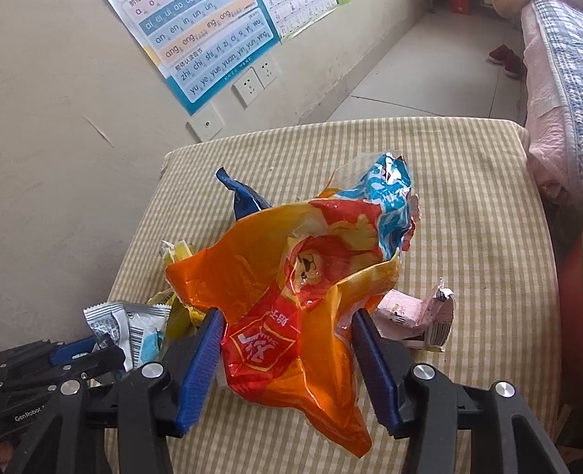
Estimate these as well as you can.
Prompt: What's the camera's distance to the spot at pixel 265,395 (cm)? Format: JSON
Response: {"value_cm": 9.6}

Prompt: What's the depth of the spot at pixel 148,56 in this frame (cm)? Format: JSON
Response: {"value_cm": 50.9}

Prompt: Relative to the camera, is the spot at pixel 448,108 farther off than the spot at pixel 345,101? Format: JSON
Response: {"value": false}

Prompt: Could you work out the distance between the spot at pixel 448,108 and the spot at pixel 514,349 (cm)? Format: JSON
Response: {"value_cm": 103.7}

Prompt: I'd like to know the distance between the spot at pixel 260,64 and the spot at pixel 148,56. (in cm) Format: JSON
Response: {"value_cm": 35.6}

